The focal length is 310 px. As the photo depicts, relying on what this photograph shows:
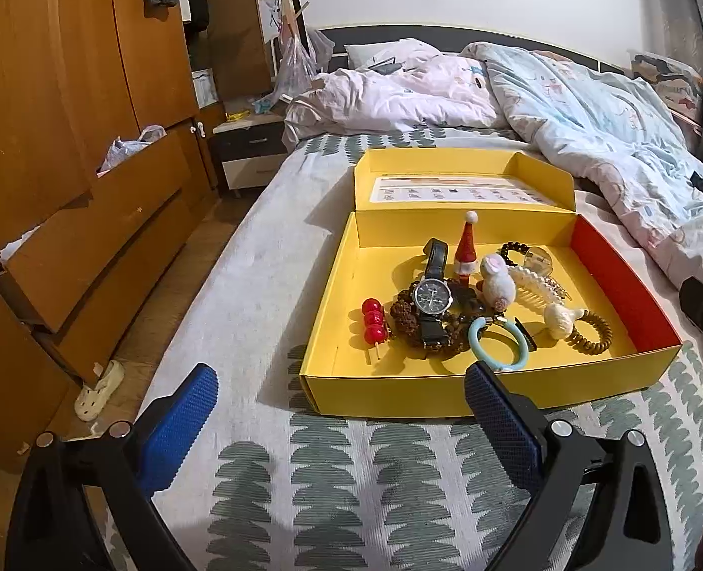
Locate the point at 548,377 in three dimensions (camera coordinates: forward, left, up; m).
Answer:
(0.175, -0.136, -0.063)

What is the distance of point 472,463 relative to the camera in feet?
0.635

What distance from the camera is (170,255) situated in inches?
41.47

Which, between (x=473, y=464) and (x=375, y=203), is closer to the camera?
(x=473, y=464)

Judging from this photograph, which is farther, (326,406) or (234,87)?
(234,87)

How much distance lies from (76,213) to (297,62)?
3.494 feet

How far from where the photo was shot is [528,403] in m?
0.079

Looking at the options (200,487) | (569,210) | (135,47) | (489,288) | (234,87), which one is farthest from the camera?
(234,87)

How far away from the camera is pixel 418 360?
259 mm

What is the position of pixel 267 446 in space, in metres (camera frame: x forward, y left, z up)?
(0.211, 0.064, -0.126)

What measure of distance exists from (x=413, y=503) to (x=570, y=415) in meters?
0.145

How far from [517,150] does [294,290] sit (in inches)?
28.41

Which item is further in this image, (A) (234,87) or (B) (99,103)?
(A) (234,87)

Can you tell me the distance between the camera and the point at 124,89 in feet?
2.494

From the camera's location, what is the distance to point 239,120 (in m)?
1.383

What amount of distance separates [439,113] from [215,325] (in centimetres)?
85.2

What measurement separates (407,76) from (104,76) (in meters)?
1.113

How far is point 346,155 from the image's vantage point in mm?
695

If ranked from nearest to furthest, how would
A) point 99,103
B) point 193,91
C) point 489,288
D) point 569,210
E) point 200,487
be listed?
point 200,487, point 489,288, point 569,210, point 99,103, point 193,91

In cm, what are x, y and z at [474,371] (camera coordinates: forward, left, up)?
(10.5, -4.5, -3.2)

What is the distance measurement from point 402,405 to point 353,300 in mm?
151

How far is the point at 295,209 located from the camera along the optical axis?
0.506 metres

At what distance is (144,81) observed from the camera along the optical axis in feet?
2.794
